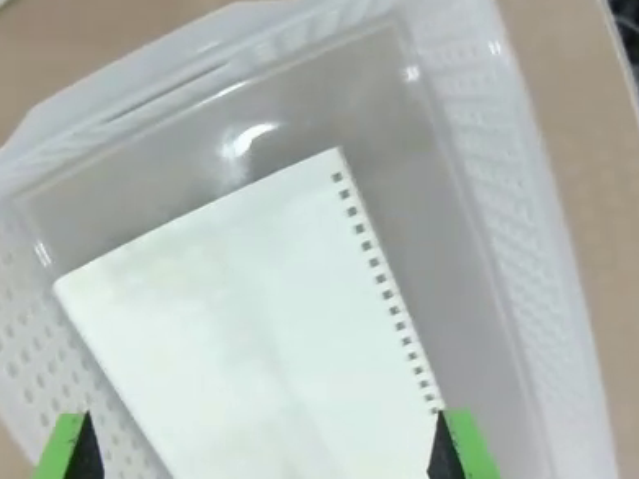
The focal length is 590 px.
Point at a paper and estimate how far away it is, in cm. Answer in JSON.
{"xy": [250, 334], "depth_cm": 26.9}
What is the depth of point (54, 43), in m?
0.235
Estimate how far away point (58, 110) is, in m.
0.170
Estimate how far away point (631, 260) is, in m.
0.261
